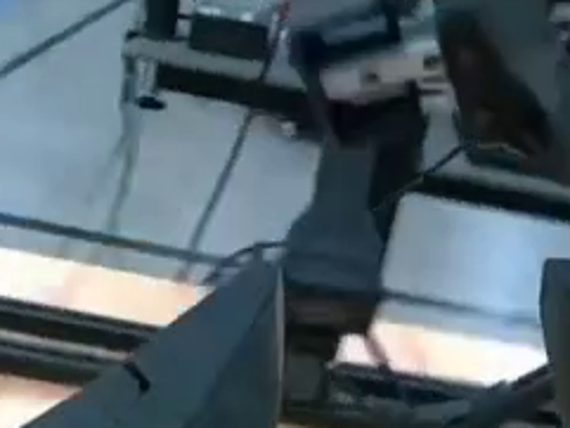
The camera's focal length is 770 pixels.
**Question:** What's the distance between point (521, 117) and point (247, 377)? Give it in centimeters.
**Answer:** 15.1 cm

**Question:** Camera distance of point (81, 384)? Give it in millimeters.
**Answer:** 624 mm

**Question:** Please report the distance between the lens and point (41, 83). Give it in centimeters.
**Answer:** 371.5 cm

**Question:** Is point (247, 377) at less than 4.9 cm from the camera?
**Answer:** no

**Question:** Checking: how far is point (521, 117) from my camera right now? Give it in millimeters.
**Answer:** 210 mm

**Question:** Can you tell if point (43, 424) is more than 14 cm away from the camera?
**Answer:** no

